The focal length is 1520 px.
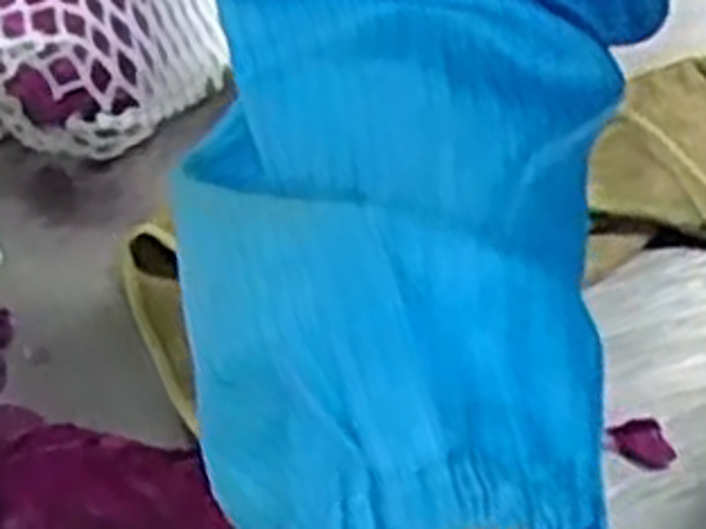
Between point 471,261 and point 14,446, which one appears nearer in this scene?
point 471,261

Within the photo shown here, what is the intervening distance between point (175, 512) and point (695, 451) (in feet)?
0.572

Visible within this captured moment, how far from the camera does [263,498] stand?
0.356 metres

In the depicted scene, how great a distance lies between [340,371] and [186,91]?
0.239 meters

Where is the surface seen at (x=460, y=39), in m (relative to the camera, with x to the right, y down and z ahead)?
(0.025, -0.053, 0.357)

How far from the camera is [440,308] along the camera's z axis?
32.5 centimetres

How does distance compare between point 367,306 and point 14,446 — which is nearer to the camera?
point 367,306

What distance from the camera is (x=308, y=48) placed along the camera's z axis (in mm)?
360

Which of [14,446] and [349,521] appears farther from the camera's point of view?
[14,446]

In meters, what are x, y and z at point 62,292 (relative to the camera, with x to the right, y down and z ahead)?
(-0.106, 0.011, 0.549)

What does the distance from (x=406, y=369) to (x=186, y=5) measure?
10.06 inches

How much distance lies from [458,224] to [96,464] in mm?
176

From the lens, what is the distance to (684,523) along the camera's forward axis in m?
0.503

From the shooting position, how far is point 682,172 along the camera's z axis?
1.903 feet

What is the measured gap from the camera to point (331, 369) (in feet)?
1.065

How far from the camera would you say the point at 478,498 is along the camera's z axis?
31.4cm

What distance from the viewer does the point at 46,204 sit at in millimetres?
584

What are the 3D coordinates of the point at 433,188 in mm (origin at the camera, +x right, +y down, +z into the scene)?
(18, -17, 340)

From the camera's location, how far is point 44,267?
21.78 inches

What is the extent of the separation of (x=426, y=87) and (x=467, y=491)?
9.6cm
